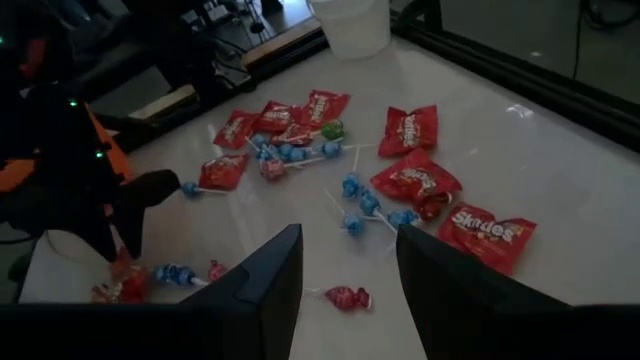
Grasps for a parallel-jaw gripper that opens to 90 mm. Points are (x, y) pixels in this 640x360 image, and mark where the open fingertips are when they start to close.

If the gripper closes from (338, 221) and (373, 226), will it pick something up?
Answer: Yes

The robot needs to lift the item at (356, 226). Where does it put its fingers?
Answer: [[339, 220], [371, 232]]

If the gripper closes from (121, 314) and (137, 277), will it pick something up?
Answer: Yes

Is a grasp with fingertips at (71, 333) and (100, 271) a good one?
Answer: No

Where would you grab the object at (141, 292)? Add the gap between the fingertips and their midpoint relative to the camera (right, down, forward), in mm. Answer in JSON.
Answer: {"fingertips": [[133, 312], [152, 266]], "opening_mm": 57, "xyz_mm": [-214, 127, 385]}

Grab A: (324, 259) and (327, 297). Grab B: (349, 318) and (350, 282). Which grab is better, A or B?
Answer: B

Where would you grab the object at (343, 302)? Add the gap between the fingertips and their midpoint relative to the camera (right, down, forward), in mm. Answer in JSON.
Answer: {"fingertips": [[347, 323], [350, 279]], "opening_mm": 42, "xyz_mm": [24, 111, 304]}

